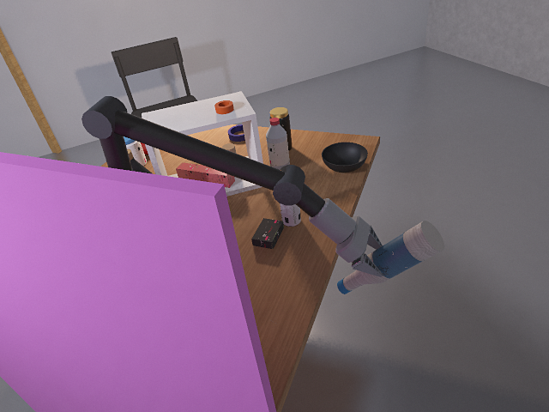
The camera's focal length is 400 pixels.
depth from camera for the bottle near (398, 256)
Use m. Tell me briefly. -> Somewhere near 0.72 meters.
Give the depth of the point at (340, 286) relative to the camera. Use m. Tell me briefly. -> Approximately 0.83 meters.
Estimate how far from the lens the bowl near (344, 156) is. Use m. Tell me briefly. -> Looks like 1.34 meters.
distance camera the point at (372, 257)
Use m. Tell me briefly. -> About 0.76 meters from the camera.
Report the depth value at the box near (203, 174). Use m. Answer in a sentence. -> The depth is 1.27 meters.
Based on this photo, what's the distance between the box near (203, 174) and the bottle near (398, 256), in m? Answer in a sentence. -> The distance is about 0.73 meters.
